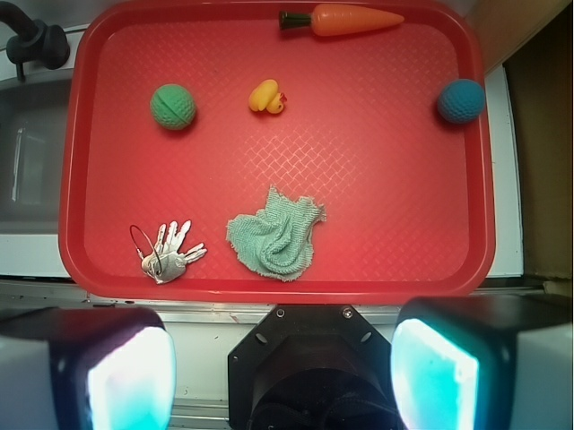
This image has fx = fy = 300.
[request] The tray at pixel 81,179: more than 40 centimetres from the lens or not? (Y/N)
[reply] N
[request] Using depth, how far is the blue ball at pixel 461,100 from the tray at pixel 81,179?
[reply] 36.5 centimetres
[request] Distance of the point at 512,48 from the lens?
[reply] 23.5 centimetres
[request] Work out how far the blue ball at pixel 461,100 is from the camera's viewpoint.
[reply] 25.6 centimetres
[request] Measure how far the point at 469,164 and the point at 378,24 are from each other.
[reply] 16.7 centimetres
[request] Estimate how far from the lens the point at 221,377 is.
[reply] 27.4 centimetres
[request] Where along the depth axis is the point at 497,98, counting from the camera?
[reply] 29.4 centimetres
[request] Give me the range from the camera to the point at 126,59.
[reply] 29.4 centimetres
